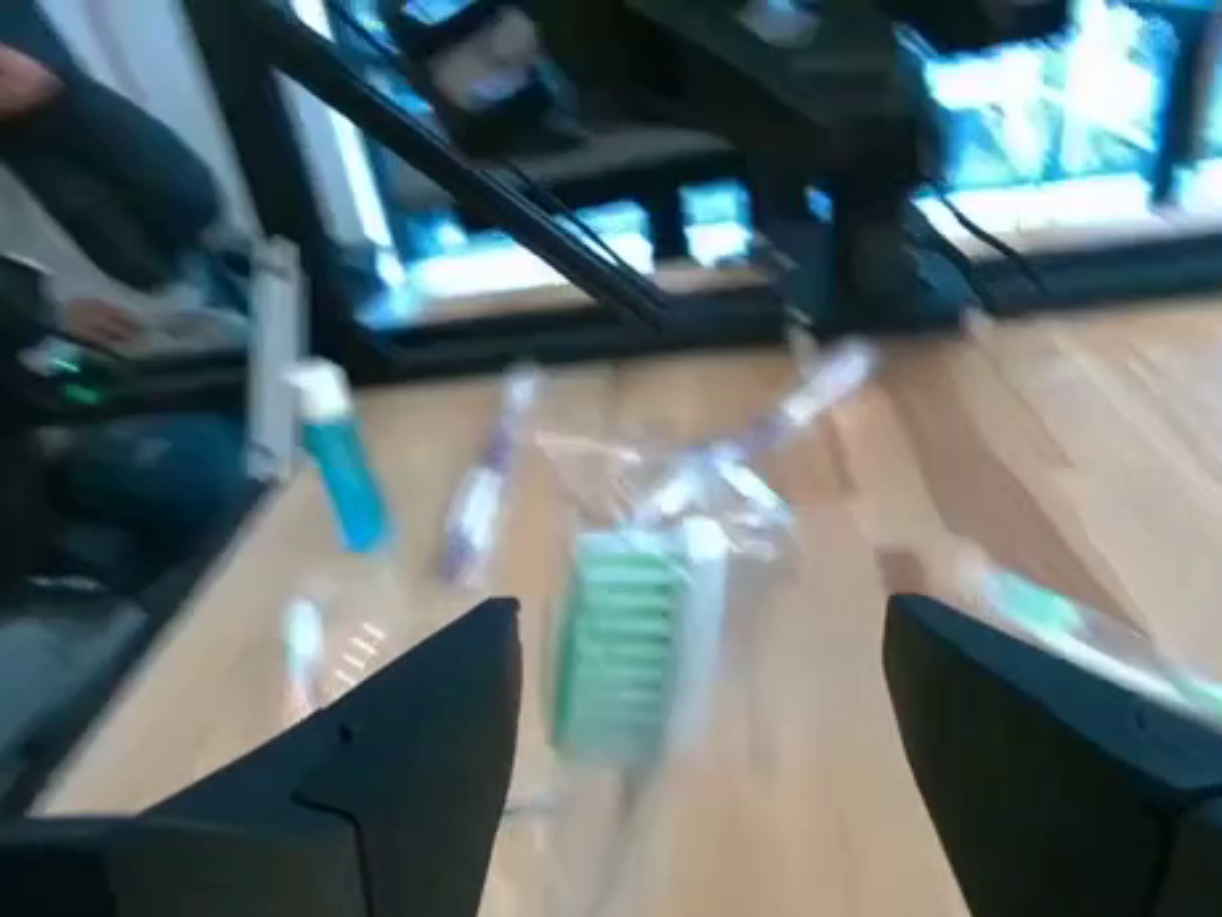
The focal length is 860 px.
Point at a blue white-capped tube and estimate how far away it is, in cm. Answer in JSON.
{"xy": [333, 437], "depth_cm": 39.7}
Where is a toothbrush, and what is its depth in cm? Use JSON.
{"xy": [474, 516], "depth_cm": 43.3}
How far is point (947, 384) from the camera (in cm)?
48.1
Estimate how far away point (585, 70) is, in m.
0.22
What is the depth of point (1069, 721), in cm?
7.0
